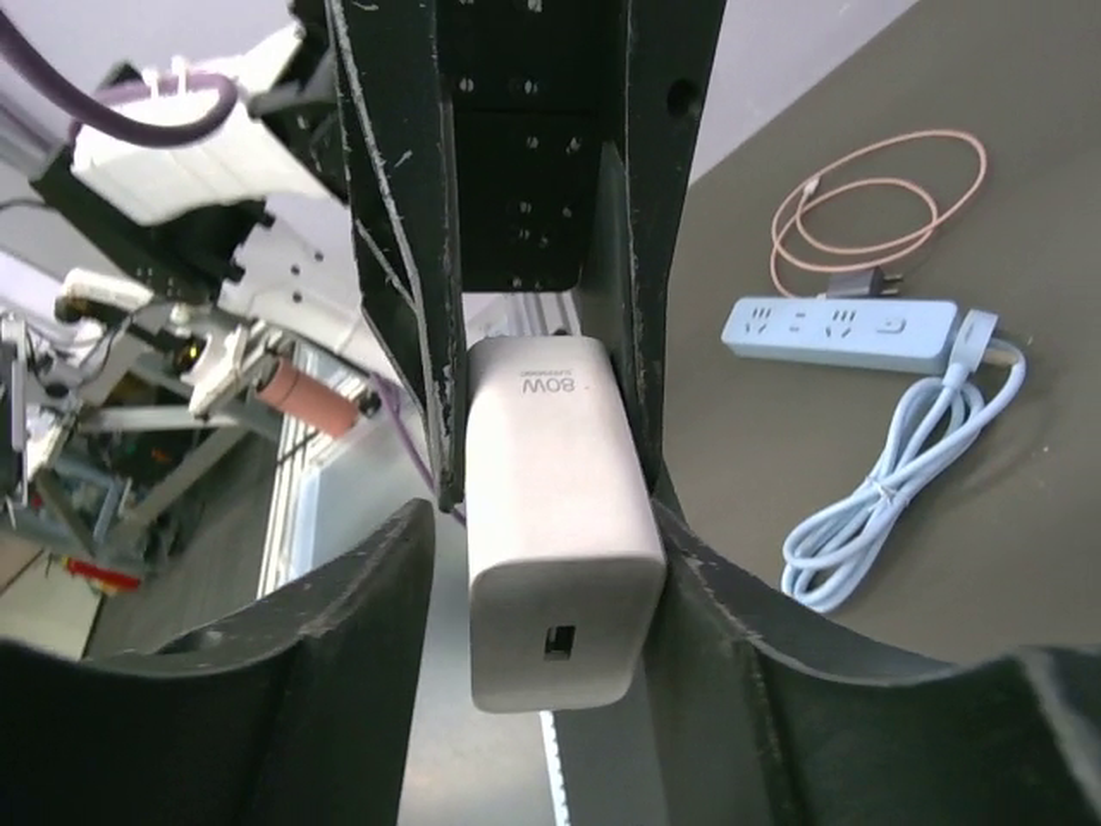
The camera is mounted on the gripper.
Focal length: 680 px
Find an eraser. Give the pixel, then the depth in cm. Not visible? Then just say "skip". skip
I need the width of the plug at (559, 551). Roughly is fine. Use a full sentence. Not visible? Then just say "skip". The real-world width of the plug at (559, 551) is close to 3 centimeters.
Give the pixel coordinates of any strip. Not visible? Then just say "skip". (838, 332)
